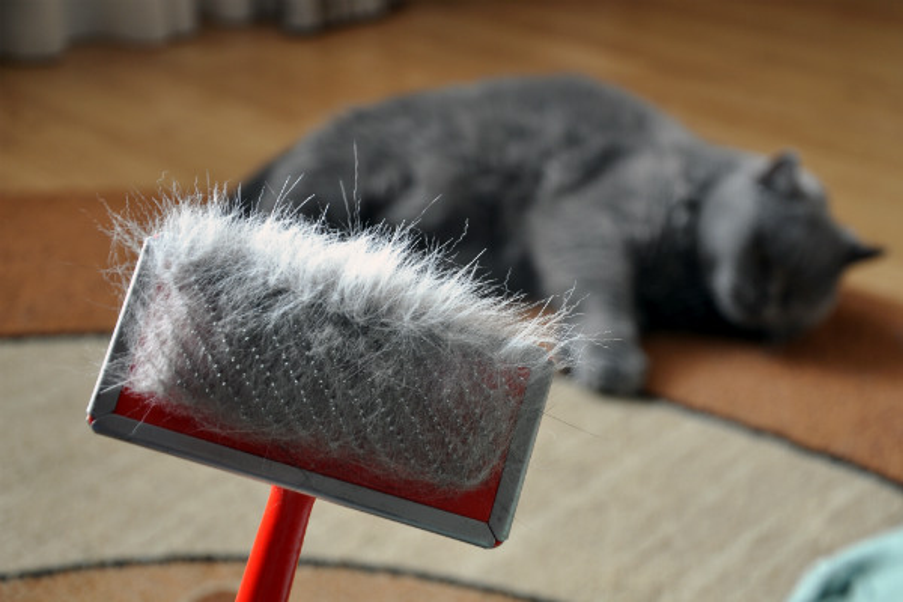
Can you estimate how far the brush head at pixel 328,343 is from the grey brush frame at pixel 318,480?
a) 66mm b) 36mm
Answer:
b
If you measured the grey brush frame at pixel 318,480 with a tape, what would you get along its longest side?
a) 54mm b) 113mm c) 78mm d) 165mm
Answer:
b
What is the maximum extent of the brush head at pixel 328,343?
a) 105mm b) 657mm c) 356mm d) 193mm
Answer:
a
